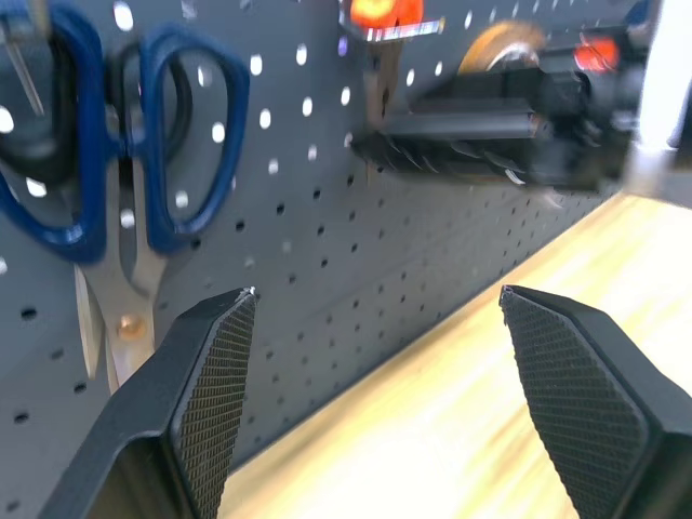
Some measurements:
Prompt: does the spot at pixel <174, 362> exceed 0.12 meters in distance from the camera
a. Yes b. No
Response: b

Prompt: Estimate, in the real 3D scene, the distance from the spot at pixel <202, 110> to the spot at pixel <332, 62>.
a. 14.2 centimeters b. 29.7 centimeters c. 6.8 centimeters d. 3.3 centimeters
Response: c

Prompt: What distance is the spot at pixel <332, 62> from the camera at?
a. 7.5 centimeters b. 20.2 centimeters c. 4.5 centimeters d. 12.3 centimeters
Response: b

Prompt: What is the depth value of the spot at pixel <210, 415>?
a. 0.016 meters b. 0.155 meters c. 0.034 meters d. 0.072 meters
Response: d

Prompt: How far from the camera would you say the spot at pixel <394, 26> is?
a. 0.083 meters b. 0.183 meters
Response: b

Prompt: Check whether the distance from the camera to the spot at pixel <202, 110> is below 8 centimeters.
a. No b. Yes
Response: a

